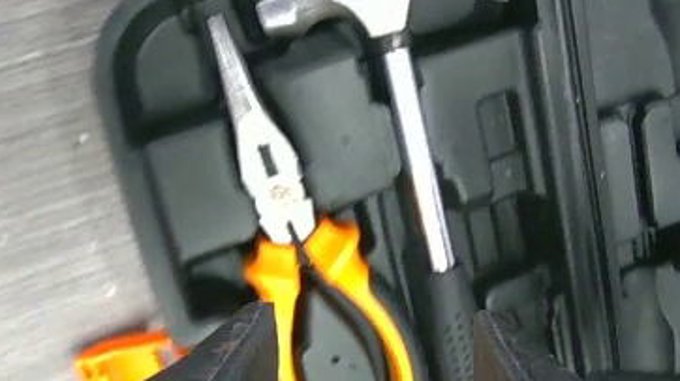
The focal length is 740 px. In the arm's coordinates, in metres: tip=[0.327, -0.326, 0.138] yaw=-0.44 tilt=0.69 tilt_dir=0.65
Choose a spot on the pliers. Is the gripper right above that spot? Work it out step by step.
Pliers: at (267, 164)
Spot straight below the gripper: (267, 210)
Error right in the image: about 0.000 m
Error up in the image: about 0.016 m
Image right, in the arm's axes = (cos(yaw), sin(yaw)) = (cos(-0.44), sin(-0.44)) = (0.905, -0.426)
Image up, in the arm's axes = (-sin(yaw), cos(yaw)) = (0.426, 0.905)
Move = error right * image right + error up * image up = 0.000 * (0.905, -0.426) + 0.016 * (0.426, 0.905) = (0.007, 0.014) m
Goal = tip + move = (0.327, -0.326) + (0.007, 0.014) = (0.334, -0.312) m
Distance to move = sqrt(0.007^2 + 0.014^2) = 0.016 m
Lined up (within 0.02 m)? 0.016 < 0.02, so yes
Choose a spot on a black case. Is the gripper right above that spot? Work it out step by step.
Black case: at (660, 130)
Spot straight below the gripper: (267, 210)
Error right in the image: about 0.148 m
Error up in the image: about 0.021 m
Image right, in the arm's axes = (cos(yaw), sin(yaw)) = (cos(-0.44), sin(-0.44)) = (0.905, -0.426)
Image up, in the arm's axes = (-sin(yaw), cos(yaw)) = (0.426, 0.905)
Move = error right * image right + error up * image up = 0.148 * (0.905, -0.426) + 0.021 * (0.426, 0.905) = (0.143, -0.044) m
Goal = tip + move = (0.327, -0.326) + (0.143, -0.044) = (0.470, -0.370) m
Distance to move = sqrt(0.143^2 + (-0.044)^2) = 0.150 m
Lined up (within 0.02 m)? 0.150 >= 0.02, so no
